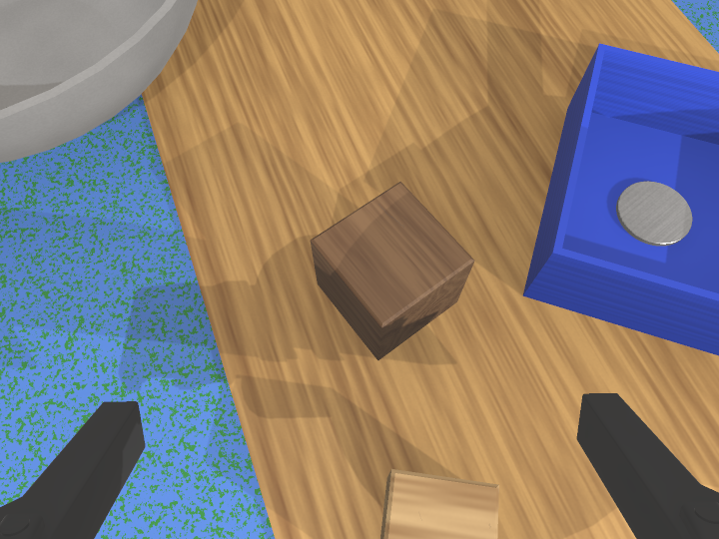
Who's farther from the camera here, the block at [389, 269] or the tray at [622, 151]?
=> the tray
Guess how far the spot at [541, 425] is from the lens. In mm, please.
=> 167 millimeters
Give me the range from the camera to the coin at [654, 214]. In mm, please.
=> 192 millimeters
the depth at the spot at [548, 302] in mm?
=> 183 millimeters
